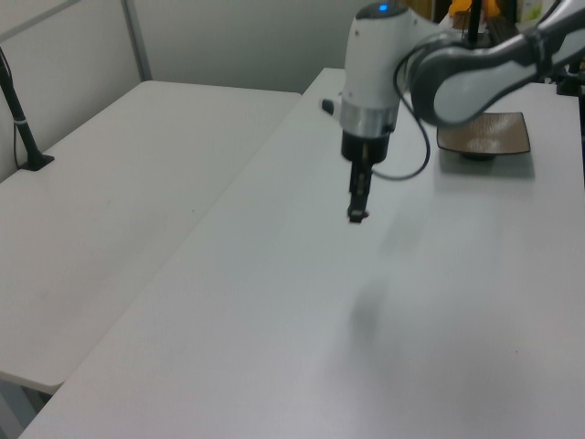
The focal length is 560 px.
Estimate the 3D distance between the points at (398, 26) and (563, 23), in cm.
20.1
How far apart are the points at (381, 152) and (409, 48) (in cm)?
16.2
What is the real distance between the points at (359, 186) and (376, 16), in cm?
25.7
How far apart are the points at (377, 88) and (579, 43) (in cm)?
25.6
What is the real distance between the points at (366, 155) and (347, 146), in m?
0.033
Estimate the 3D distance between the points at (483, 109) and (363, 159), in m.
0.202
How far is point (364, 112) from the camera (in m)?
0.809
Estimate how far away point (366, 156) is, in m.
0.861
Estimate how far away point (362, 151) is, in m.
0.856
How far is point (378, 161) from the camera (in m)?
0.873
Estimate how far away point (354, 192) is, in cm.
87.1
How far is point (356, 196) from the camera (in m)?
0.876
